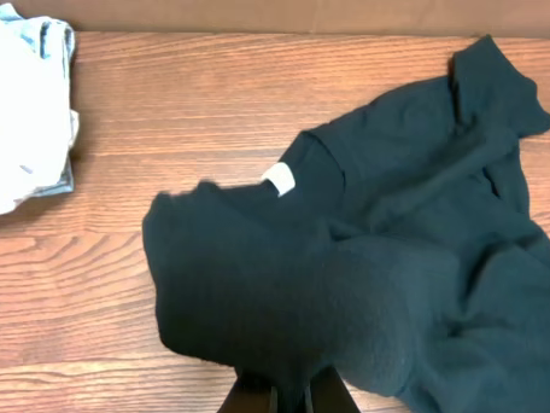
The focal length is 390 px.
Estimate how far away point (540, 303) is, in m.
0.40
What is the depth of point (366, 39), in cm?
51.9
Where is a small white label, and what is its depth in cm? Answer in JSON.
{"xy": [278, 174], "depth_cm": 42.6}
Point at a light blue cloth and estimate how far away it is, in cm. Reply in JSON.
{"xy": [45, 32], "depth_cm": 40.1}
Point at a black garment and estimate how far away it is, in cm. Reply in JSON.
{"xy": [501, 339], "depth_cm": 37.6}
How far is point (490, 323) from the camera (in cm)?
38.6
